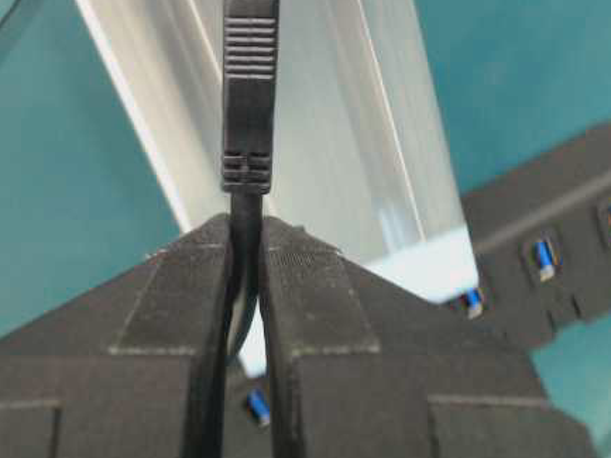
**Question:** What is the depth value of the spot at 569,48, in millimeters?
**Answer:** 228

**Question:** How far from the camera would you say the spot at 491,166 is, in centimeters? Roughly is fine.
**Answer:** 24

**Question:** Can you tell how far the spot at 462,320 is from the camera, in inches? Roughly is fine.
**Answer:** 4

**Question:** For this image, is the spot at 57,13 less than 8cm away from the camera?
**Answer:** No

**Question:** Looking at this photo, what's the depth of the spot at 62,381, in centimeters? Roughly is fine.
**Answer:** 9

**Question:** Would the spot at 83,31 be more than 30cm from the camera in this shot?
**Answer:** No

